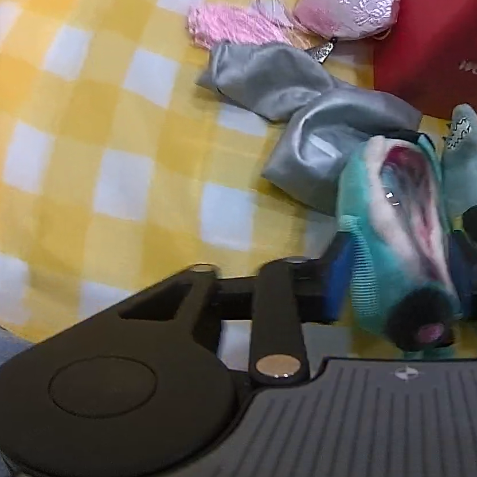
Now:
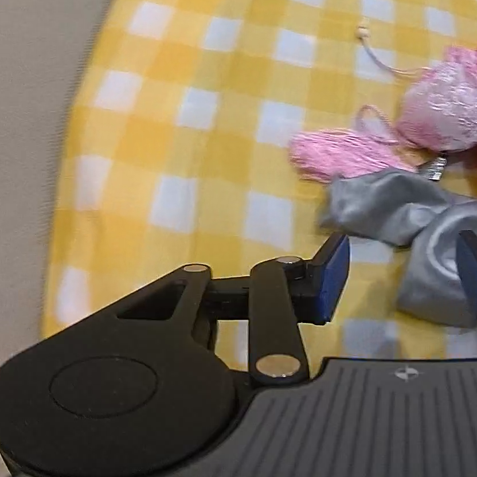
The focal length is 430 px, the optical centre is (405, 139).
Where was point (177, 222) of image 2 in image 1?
[67, 68]
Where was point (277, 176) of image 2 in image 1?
[168, 38]
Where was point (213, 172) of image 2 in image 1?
[110, 27]
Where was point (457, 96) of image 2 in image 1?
out of view
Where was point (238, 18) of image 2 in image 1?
out of view
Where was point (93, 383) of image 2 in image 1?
on the gripper
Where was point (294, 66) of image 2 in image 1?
out of view
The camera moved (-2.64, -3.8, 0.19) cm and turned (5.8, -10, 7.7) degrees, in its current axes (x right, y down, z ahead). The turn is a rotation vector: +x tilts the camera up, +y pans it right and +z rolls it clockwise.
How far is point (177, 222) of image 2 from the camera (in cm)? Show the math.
Match in image 1: (67, 68)
Lens distortion: too large to triangulate
Depth ≈ 19.0 cm
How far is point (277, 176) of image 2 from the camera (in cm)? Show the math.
Match in image 1: (168, 38)
Lens distortion: too large to triangulate
Depth ≈ 22.5 cm
